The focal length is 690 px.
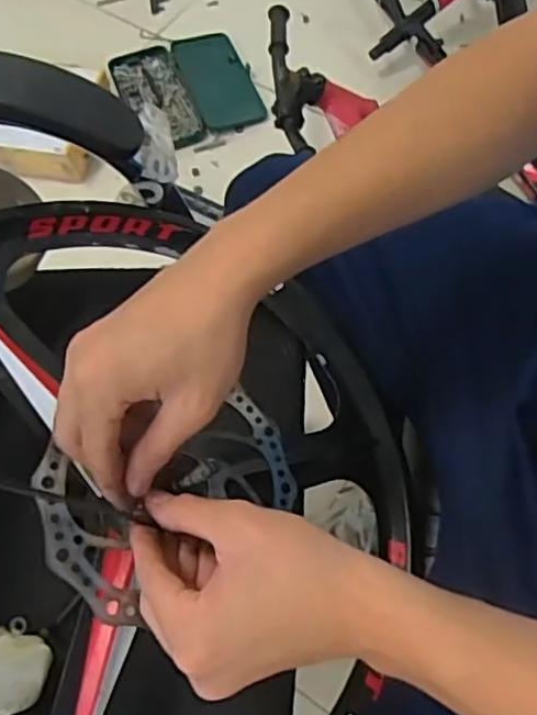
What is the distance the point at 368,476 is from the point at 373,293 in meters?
0.143

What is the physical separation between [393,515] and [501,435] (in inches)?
4.42

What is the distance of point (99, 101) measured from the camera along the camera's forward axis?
0.442m

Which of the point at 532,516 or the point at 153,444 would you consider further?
the point at 532,516

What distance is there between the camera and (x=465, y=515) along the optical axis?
18.79 inches

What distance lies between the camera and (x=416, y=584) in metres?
0.320

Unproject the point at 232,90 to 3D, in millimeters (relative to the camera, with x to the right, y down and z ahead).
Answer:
(-65, -508, 1282)

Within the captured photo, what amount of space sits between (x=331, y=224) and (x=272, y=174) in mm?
333

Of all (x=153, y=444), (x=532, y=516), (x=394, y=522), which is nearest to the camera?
(x=153, y=444)

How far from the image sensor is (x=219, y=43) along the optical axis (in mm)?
1343

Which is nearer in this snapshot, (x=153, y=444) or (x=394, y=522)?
(x=153, y=444)

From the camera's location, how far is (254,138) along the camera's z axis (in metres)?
1.238

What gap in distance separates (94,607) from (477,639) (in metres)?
0.189

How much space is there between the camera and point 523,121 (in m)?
0.347

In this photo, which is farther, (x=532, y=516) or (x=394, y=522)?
(x=394, y=522)

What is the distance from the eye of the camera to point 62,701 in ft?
1.330

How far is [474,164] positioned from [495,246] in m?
0.190

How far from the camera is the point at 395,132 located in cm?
35.5

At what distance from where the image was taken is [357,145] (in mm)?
360

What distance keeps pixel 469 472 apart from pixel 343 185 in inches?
9.26

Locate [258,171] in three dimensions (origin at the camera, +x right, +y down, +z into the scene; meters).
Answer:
(-0.008, -0.181, 0.658)

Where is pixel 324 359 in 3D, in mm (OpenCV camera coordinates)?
(47, 0, 556)

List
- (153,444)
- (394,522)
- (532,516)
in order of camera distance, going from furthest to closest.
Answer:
(394,522) → (532,516) → (153,444)
